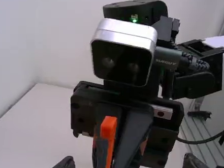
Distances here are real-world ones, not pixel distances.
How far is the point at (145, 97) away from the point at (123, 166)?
71 mm

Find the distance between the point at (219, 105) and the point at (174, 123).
881 mm

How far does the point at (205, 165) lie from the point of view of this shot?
74 mm

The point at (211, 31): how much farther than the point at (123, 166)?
704 mm

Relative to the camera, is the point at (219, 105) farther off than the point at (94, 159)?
yes

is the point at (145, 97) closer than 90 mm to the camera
no

